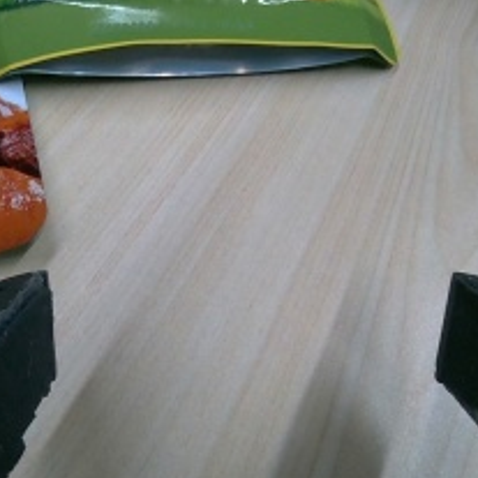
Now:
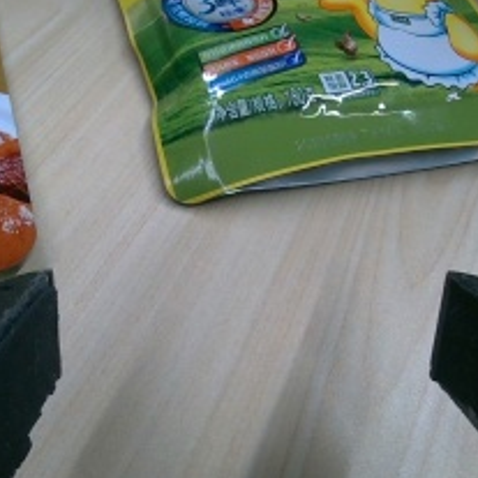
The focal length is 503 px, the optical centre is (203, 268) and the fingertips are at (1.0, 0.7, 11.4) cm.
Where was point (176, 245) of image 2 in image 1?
[196, 225]
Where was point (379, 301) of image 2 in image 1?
[415, 288]
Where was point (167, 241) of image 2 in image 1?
[187, 220]
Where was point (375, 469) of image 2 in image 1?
[412, 470]
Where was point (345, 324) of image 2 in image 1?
[378, 312]
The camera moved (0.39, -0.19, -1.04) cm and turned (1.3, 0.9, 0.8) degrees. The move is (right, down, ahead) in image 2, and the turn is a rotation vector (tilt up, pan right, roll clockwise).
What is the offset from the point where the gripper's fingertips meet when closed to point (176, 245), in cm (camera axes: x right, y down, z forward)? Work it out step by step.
Same point in image 1: (196, 225)
Lens distortion: small
Corrected for the turn = (196, 225) rotated by (-1.3, -0.9, -0.8) degrees = (188, 237)
Disparity in x = 188 − 176 = 12 px
Pixels from centre = 188 − 203 = -15 px
Depth = (focal length × move right − pixels from centre × move ahead) / disparity = (503 × 0.39 − (-15) × (-1.04)) / 12 = (196.17 − 15.6) / 12 = 180.57 / 12 = 15.0 cm
Right of the camera = (x − centre x) × depth / focal length = (176 − 203) × 15.0 / 503 = -0.8 cm
Down from the camera = (y − centre y) × depth / focal length = (245 − 268) × 15.0 / 503 = -0.7 cm
Offset = (right, down, depth) − fingertips = (-0.8, -0.7, 15.0) − (1.0, 0.7, 11.4) = (-1.8, -1.4, 3.6) cm
Would closing now pinch that exact spot? no
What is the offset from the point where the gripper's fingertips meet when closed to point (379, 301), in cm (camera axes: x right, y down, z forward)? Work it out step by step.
Same point in image 1: (415, 288)
Lens distortion: small
Corrected for the turn = (415, 288) rotated by (-1.3, -0.9, -0.8) degrees = (406, 296)
Disparity in x = 406 − 379 = 27 px
Pixels from centre = 406 − 203 = 203 px
Depth = (focal length × move right − pixels from centre × move ahead) / disparity = (503 × 0.39 − 203 × (-1.04)) / 27 = (196.17 − (-211.12)) / 27 = 407.29 / 27 = 15.1 cm
Right of the camera = (x − centre x) × depth / focal length = (379 − 203) × 15.1 / 503 = 5.3 cm
Down from the camera = (y − centre y) × depth / focal length = (301 − 268) × 15.1 / 503 = 1.0 cm
Offset = (right, down, depth) − fingertips = (5.3, 1.0, 15.1) − (1.0, 0.7, 11.4) = (4.3, 0.3, 3.7) cm
Would closing now pinch that exact spot? no
